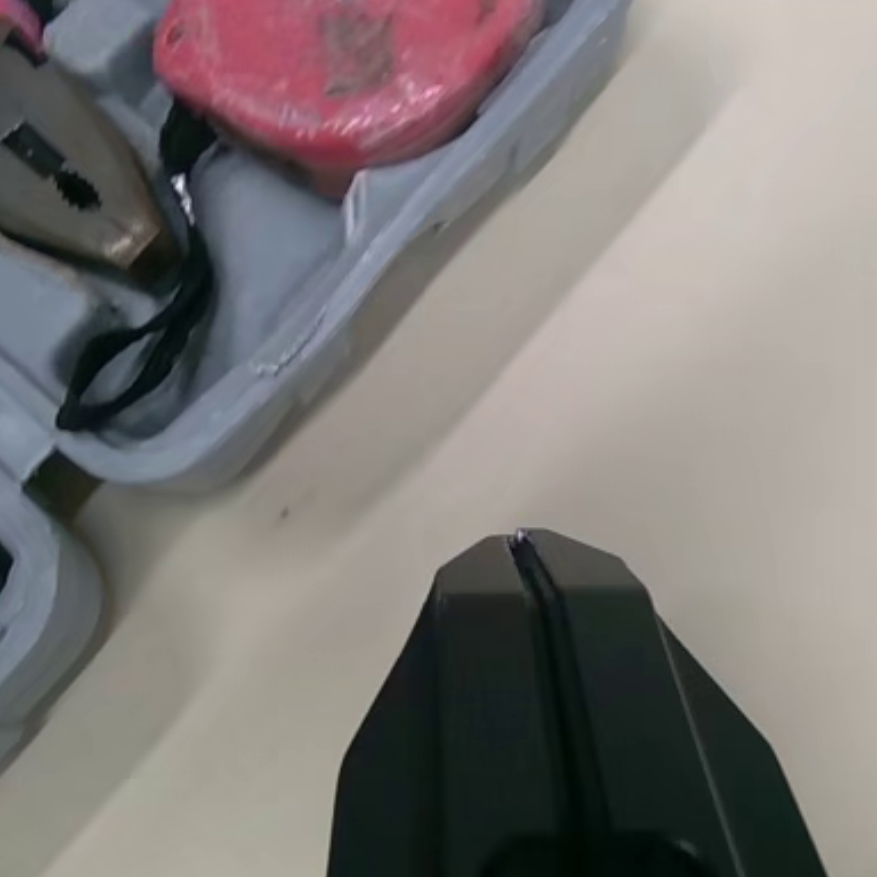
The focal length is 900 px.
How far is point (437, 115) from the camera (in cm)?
13.5
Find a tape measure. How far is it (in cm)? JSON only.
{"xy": [343, 23], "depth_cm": 14.2}
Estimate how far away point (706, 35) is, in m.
0.150
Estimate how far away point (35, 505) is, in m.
0.132
